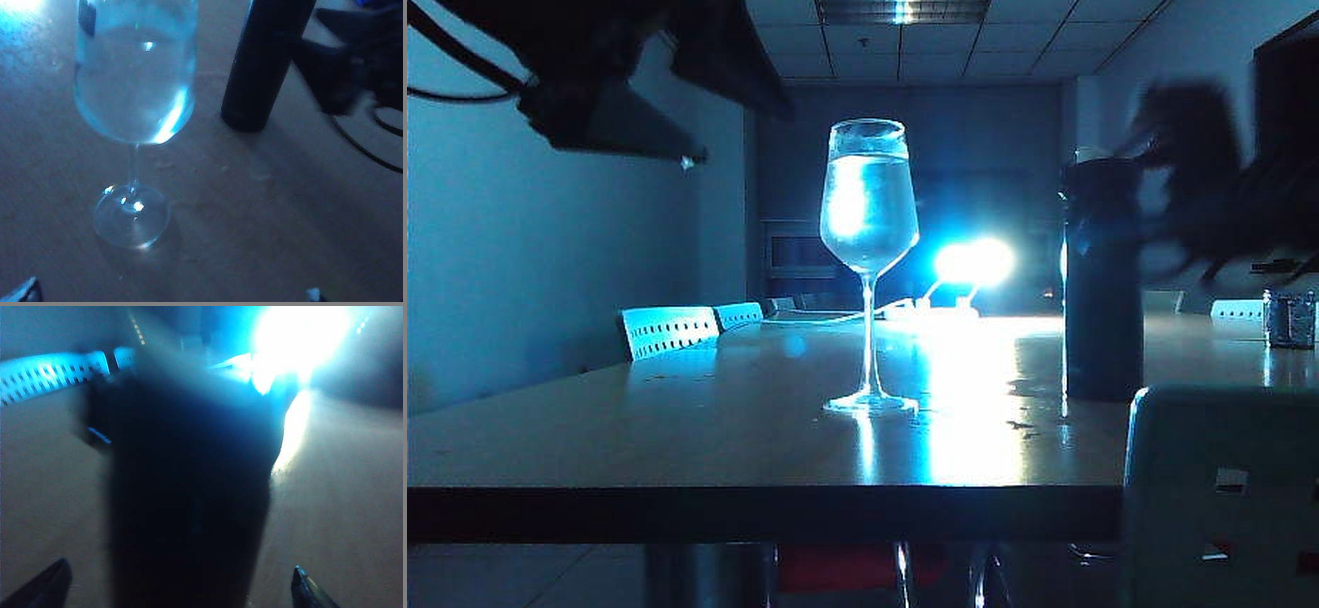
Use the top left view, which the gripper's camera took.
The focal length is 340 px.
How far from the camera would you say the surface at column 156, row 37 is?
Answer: Roughly 0.18 m
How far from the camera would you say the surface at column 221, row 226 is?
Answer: Roughly 0.34 m
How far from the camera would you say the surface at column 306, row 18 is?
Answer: Roughly 0.35 m
